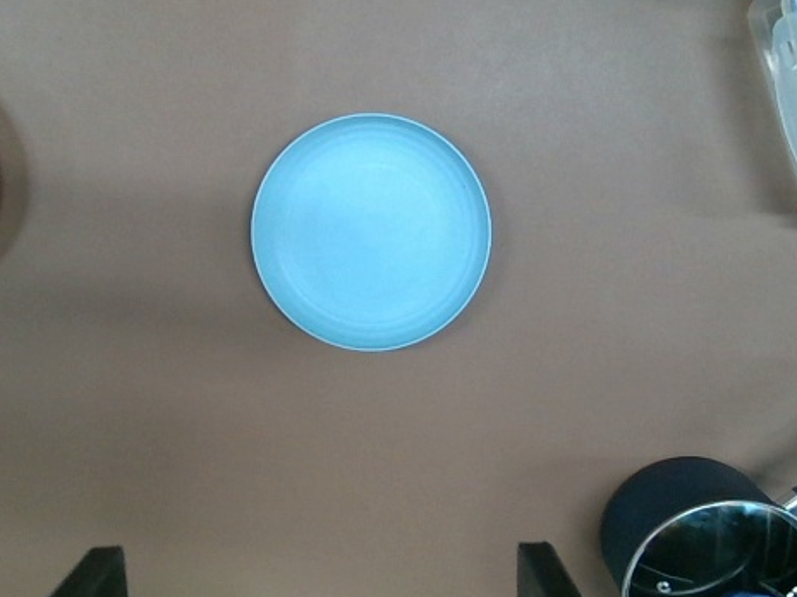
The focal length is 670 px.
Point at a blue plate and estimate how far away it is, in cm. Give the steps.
Position in the image: (370, 230)
Edge pixels: (287, 316), (454, 148)
Apparent size = √((454 - 287)² + (316 - 148)²) = 237 px
True size ≈ 20.2 cm
Distance = focal length · true size / apparent size = 670 · 20.2 / 237 = 57.1 cm
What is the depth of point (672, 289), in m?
0.580
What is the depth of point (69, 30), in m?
0.540
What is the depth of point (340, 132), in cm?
54.9
